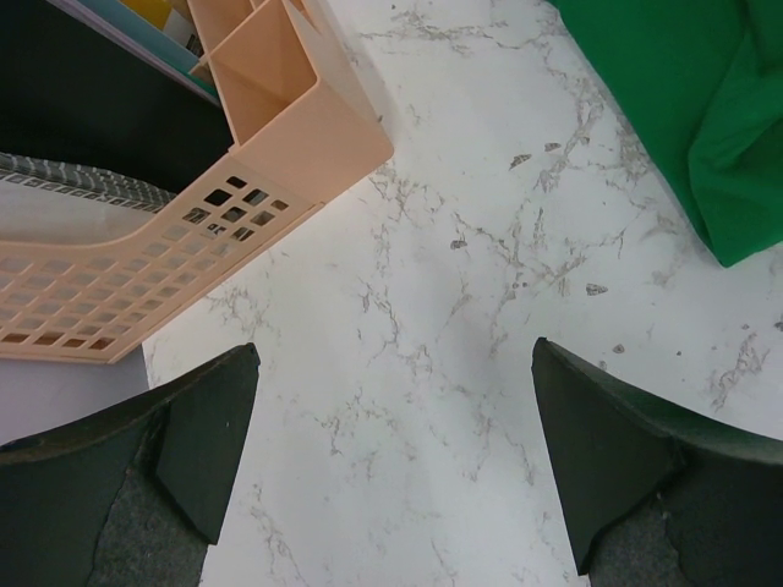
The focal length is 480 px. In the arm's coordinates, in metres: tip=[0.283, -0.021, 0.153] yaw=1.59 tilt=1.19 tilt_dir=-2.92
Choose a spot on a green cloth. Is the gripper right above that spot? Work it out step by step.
Green cloth: at (691, 67)
Where the gripper would land: (513, 385)
Gap right in the picture ≈ 0.110 m
Gap up in the picture ≈ 0.157 m
Picture right, in the arm's axes = (cos(yaw), sin(yaw)) = (cos(1.59), sin(1.59)) = (-0.019, 1.000)
Picture up, in the arm's axes = (-sin(yaw), cos(yaw)) = (-1.000, -0.019)
Move = gap right × picture right + gap up × picture up = 0.110 × (-0.019, 1.000) + 0.157 × (-1.000, -0.019) = (-0.159, 0.107) m
Goal = tip + move = (0.283, -0.021) + (-0.159, 0.107) = (0.124, 0.086) m
Length of the move = √((-0.159)² + 0.107²) = 0.192 m
Lined up (within 0.02 m)? 0.192 ≥ 0.02, so no
